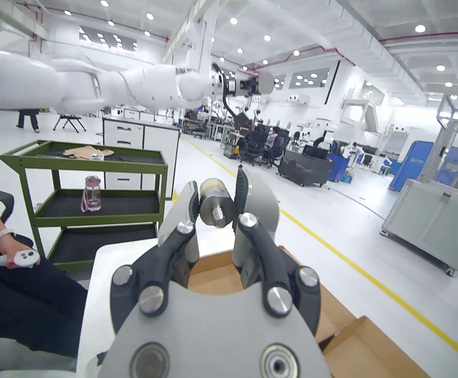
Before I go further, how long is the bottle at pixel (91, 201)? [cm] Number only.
20.6
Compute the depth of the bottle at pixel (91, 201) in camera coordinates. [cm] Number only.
95.2
